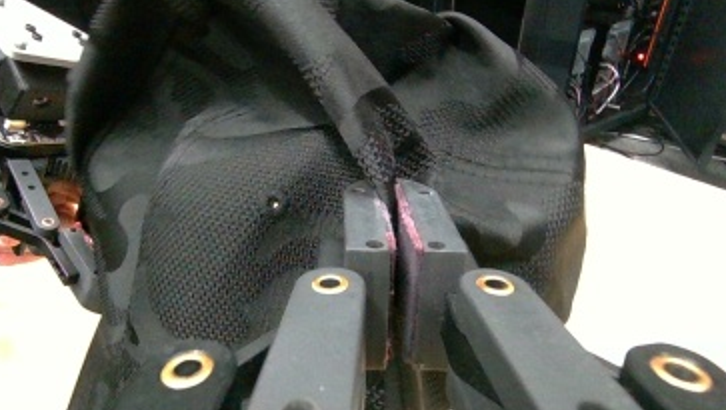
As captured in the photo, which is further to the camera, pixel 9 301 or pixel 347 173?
pixel 9 301

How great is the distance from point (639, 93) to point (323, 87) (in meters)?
3.501

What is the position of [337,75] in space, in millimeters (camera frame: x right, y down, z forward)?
(-7, -33, 110)

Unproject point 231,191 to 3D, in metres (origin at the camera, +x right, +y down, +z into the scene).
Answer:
(-0.034, -0.004, 0.111)

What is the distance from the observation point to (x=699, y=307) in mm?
317

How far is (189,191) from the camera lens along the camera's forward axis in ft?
0.372

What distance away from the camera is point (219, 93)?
140 mm

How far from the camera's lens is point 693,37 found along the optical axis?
2.506 m

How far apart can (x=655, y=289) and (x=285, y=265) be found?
33.1cm

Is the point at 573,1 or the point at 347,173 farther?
the point at 573,1

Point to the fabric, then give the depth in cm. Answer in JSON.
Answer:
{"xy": [231, 163], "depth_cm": 12.0}

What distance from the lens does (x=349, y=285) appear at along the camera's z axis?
2.84 inches

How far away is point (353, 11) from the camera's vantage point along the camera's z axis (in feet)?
0.468

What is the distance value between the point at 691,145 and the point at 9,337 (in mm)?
2928

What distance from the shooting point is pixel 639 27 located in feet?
9.302

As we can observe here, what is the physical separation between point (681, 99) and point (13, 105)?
123.70 inches

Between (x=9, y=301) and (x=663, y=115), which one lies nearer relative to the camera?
(x=9, y=301)

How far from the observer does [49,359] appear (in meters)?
0.309
